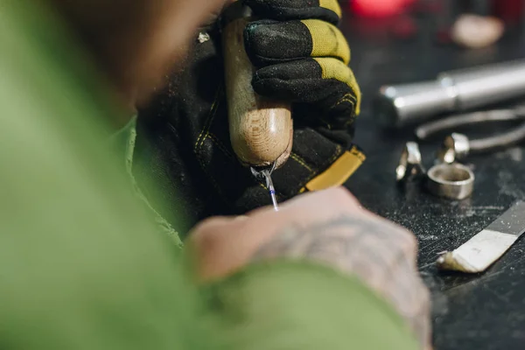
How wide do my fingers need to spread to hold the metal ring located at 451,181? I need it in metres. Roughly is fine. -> Best guess: 0.02 metres.
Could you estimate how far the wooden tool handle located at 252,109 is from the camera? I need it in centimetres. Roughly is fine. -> 38 centimetres, roughly.
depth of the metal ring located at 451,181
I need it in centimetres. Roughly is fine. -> About 45 centimetres.
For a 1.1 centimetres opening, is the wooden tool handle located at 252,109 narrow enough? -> No
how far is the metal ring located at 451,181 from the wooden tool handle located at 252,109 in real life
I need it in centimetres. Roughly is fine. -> Just about 13 centimetres.
